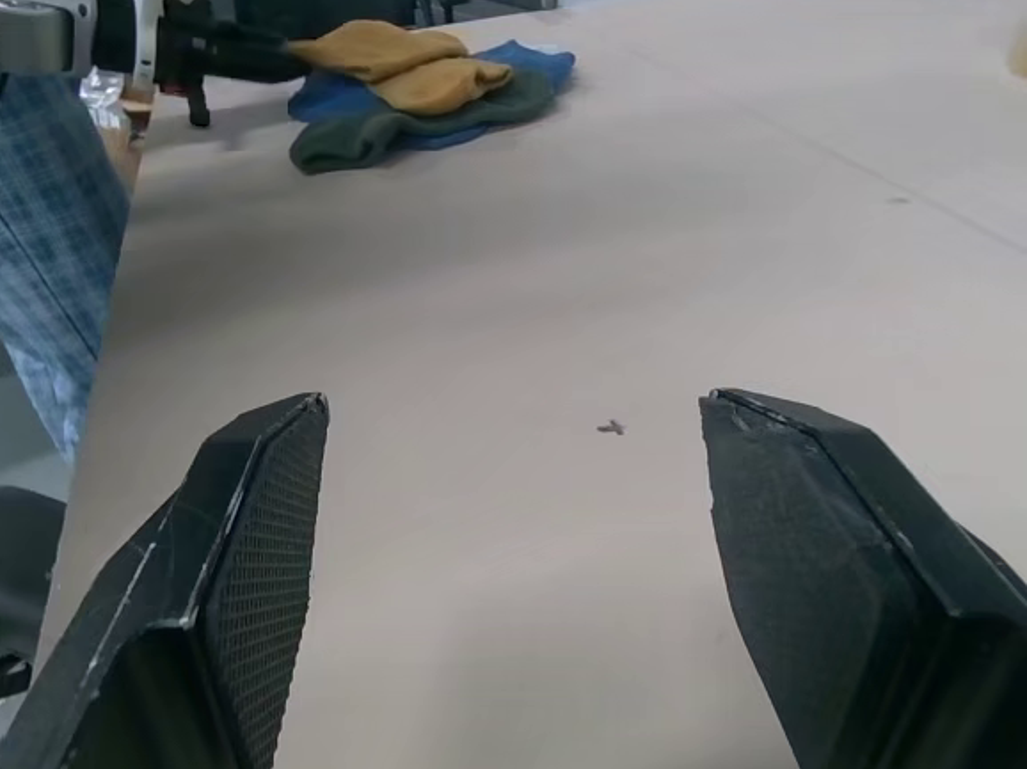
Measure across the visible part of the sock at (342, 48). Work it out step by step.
Actual span ≈ 11.0 cm
Edges: (288, 42), (438, 59)
Span in pixels = √((438 - 288)² + (59 - 42)²) = 151 px
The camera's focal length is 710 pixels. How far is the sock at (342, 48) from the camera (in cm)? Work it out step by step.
Depth = focal length · actual span / span in pixels = 710 · 11.0 / 151 = 51.7 cm
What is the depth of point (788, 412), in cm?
8.1
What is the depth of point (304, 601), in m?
0.087
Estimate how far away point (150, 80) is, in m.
0.459
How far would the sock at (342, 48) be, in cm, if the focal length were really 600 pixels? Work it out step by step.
Depth = focal length · actual span / span in pixels = 600 · 11.0 / 151 = 43.7 cm
